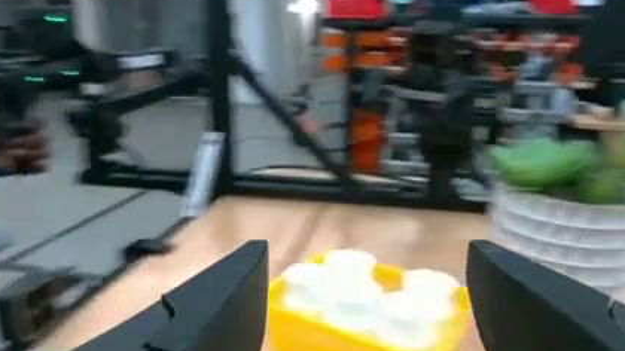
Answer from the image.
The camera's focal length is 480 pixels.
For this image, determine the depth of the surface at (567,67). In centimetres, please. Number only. 218.8
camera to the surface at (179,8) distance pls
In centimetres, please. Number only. 486.9
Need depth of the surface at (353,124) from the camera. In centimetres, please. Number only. 283.8
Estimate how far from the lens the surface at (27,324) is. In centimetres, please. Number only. 39.6
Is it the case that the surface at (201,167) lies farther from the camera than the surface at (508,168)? yes
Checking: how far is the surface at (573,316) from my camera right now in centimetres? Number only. 6.7
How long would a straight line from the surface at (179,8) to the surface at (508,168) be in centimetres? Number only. 497.7
